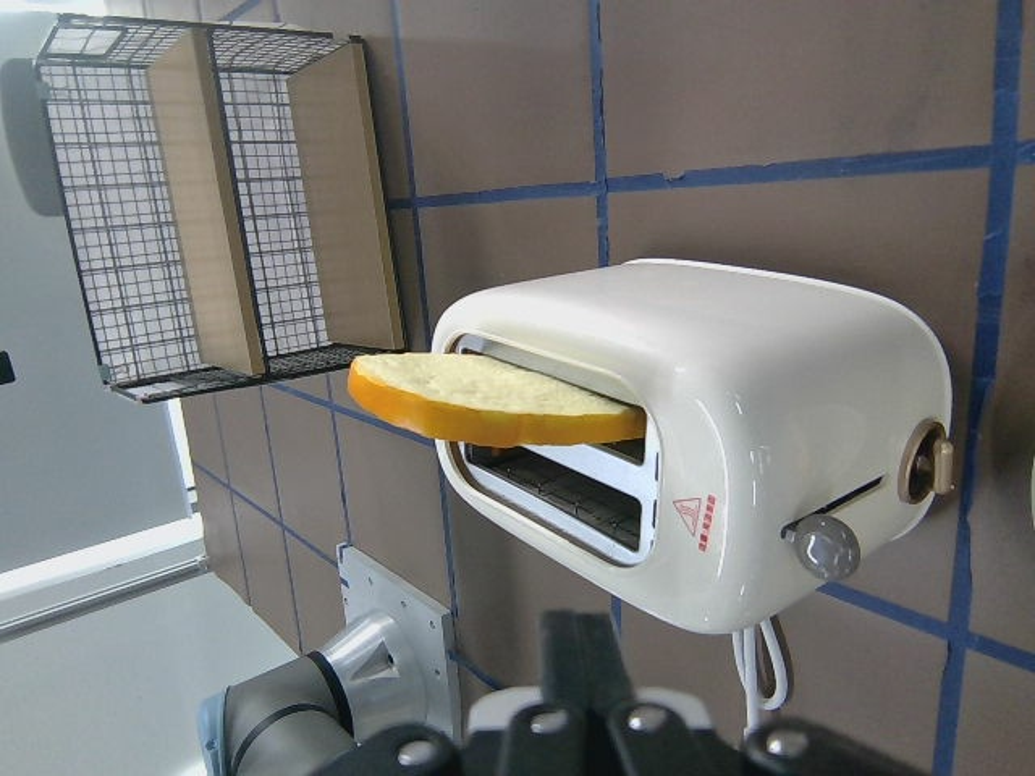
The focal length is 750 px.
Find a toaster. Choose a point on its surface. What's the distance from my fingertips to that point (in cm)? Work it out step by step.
Where the fingertips would meet: at (577, 664), depth ≈ 16.0 cm
Toaster: at (793, 451), depth ≈ 27.0 cm
Forward = object depth - fingertip depth = 27.0 - 16.0 = 11.0 cm
Right of the fingertips ≈ 8.5 cm
Down from the fingertips ≈ -3.5 cm
Total distance = √(forward² + right² + down²) = √(11.0² + 8.5² + (-3.5)²) = 14.3 cm
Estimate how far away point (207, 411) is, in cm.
135.5
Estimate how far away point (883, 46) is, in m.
0.349
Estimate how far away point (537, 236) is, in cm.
57.2
